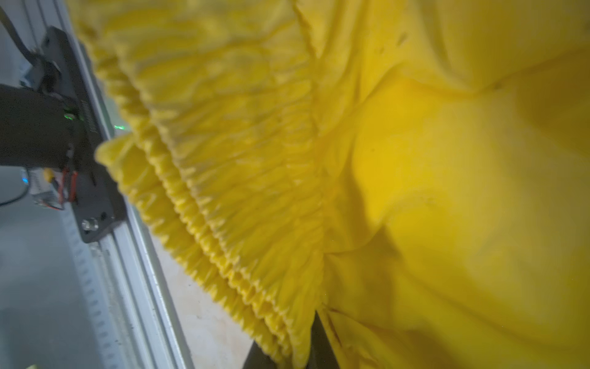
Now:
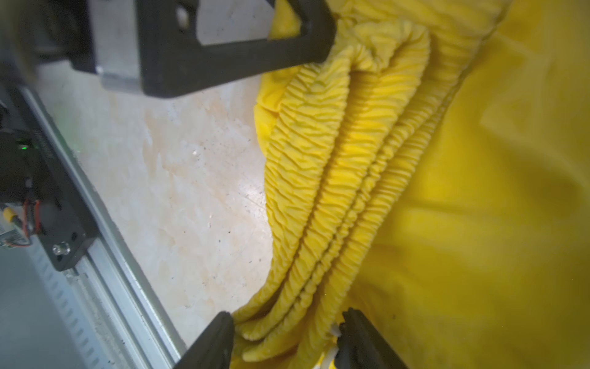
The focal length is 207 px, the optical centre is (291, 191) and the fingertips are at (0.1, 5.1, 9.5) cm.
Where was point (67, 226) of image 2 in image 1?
[99, 203]
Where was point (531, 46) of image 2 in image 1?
out of view
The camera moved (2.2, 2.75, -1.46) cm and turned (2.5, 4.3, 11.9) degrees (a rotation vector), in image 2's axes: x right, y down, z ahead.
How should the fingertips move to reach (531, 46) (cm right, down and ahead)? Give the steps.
In image 1: out of view, so can't triangulate
Estimated depth ≈ 8.1 cm
Right of the camera ≈ 9.4 cm
Down from the camera ≈ -5.3 cm
From the fingertips = (right, down, depth) − fingertips = (9.4, -5.3, 8.1) − (0.1, 5.1, 9.5) = (9.3, -10.4, -1.4) cm
Between the fingers? no
